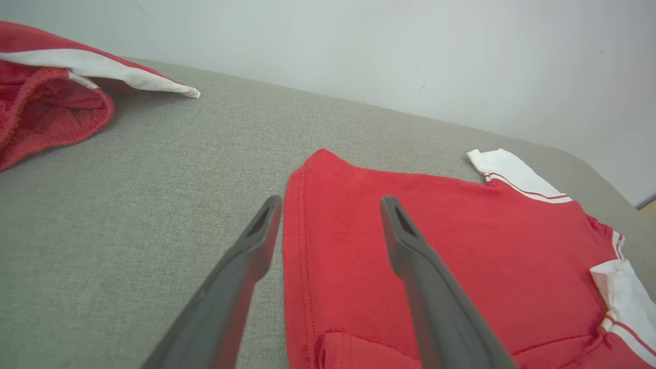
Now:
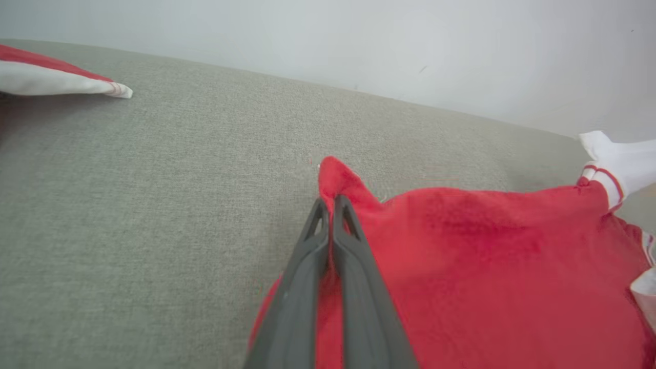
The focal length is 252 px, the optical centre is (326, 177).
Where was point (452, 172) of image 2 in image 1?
[430, 161]
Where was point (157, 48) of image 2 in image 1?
[204, 66]
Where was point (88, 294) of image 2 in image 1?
[183, 205]
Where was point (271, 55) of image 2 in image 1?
[294, 74]
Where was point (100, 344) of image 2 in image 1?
[191, 230]
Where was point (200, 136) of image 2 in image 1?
[247, 124]
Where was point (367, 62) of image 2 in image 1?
[373, 81]
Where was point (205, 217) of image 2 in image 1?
[252, 171]
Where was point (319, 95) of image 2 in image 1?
[331, 103]
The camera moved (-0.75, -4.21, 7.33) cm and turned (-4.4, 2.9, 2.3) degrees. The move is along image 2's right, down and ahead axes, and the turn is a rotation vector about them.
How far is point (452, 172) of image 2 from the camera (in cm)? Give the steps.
In image 1: (430, 161)
Lens distortion: small
Without the rotation = (430, 161) rotated by (4.4, -2.9, -2.3) degrees = (415, 138)
Shift in x = 415 - 452 = -37 px
Pixels from centre = 415 - 326 = 89 px
Depth = (focal length · move right - pixels from centre · move ahead) / shift = (252 · (-0.75) - 89 · 7.33) / (-37) = (-189 - 652.37) / (-37) = -841.37 / (-37) = 22.7 cm
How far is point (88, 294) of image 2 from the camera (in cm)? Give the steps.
In image 1: (183, 205)
Lens distortion: too large to triangulate
Depth ≈ 10.8 cm
